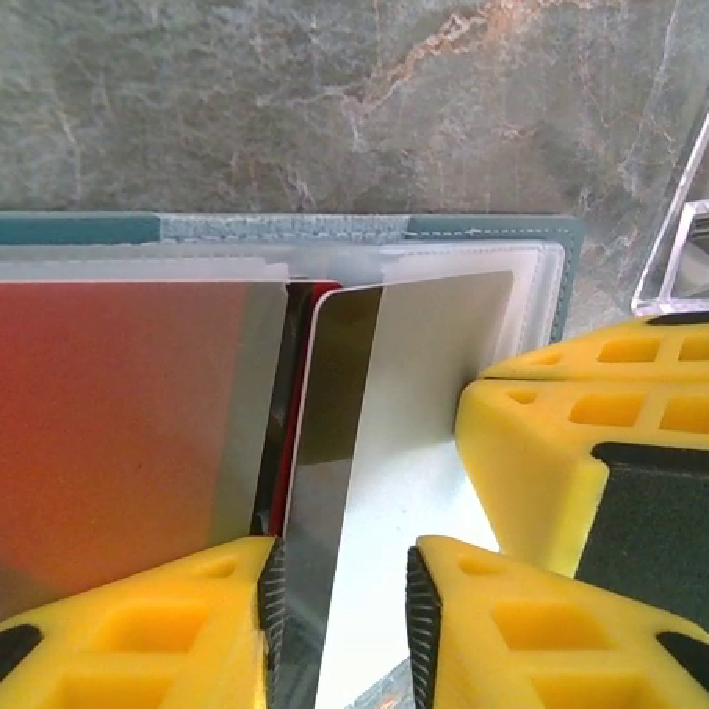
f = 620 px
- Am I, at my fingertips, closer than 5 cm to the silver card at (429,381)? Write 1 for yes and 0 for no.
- 1
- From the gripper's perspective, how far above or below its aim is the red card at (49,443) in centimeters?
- Up 3.4 cm
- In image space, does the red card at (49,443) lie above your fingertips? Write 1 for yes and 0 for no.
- 1
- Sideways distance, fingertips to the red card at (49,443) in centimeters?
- Left 3.1 cm
